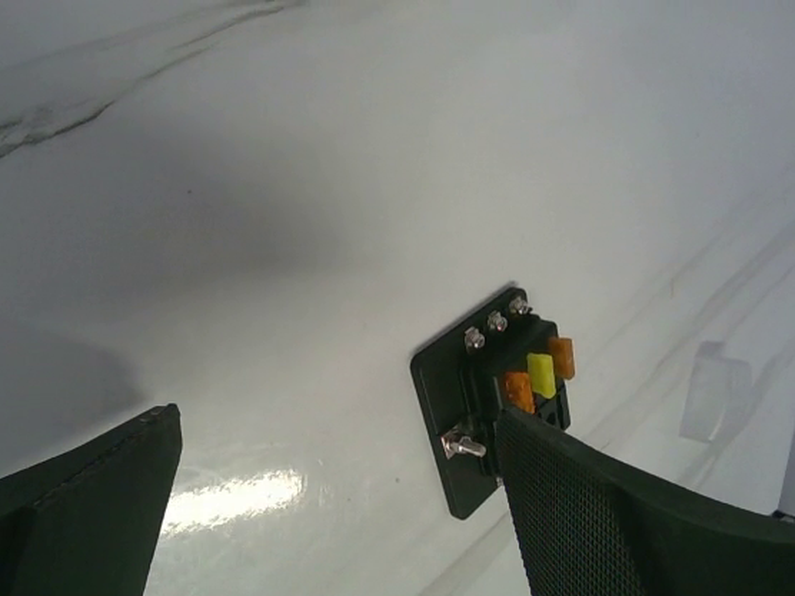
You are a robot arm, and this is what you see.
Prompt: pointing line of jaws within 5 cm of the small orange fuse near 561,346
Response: no

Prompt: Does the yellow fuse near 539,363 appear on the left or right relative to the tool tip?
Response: right

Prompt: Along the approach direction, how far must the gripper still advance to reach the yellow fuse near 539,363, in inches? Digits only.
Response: 2

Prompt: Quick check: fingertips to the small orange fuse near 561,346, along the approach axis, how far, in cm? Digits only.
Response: 7

